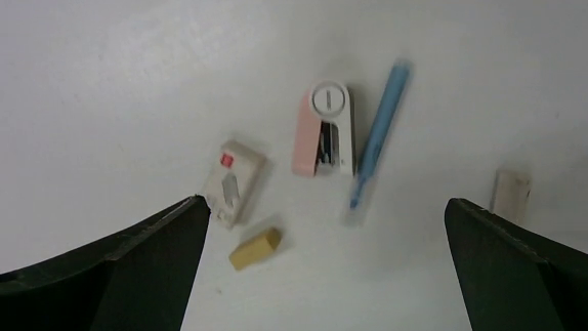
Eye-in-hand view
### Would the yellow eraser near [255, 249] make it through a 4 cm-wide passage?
Yes.

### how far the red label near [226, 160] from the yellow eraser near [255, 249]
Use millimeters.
I'd say 64 mm.

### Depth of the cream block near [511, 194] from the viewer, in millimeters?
Estimated at 259 mm.

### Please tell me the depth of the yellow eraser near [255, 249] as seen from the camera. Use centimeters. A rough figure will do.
The camera is 28 cm from the yellow eraser near [255, 249].

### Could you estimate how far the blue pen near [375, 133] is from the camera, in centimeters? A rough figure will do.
27 cm.

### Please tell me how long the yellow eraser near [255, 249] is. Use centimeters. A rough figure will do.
I'd put the yellow eraser near [255, 249] at 4 cm.

